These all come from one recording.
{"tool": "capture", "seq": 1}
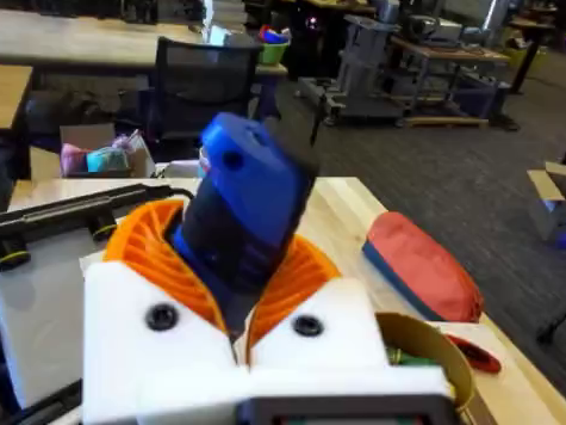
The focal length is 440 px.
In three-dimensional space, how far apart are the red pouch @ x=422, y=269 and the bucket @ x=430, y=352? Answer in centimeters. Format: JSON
{"estimate_cm": 19.7}
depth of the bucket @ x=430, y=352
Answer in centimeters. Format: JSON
{"estimate_cm": 53.3}
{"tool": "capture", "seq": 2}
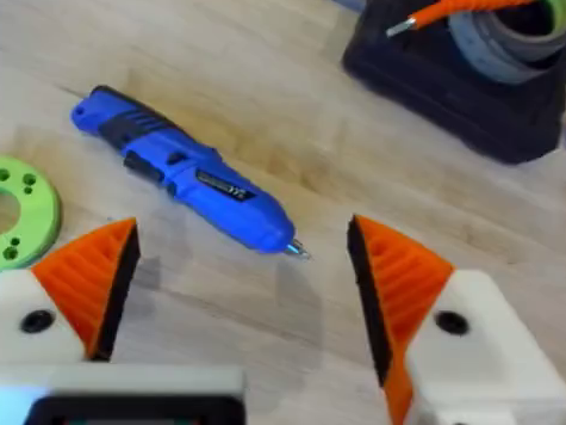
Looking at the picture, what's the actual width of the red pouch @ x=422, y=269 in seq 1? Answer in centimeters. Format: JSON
{"estimate_cm": 10.2}
